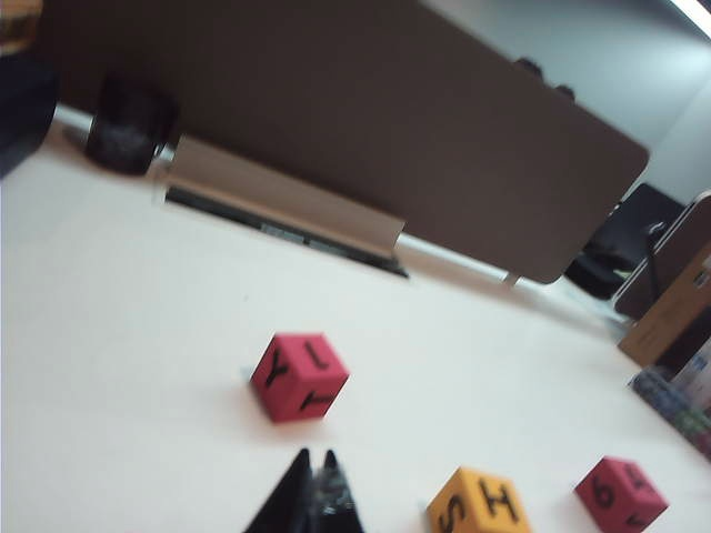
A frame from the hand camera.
[request] how far do my fingers have to go to hit the yellow block, each way
Options: right: 89 millimeters, down: 244 millimeters and forward: 172 millimeters | left: 89 millimeters, down: 244 millimeters and forward: 172 millimeters | left: 89 millimeters, up: 244 millimeters and forward: 172 millimeters | right: 89 millimeters, up: 244 millimeters and forward: 172 millimeters
[reply] right: 89 millimeters, down: 244 millimeters and forward: 172 millimeters
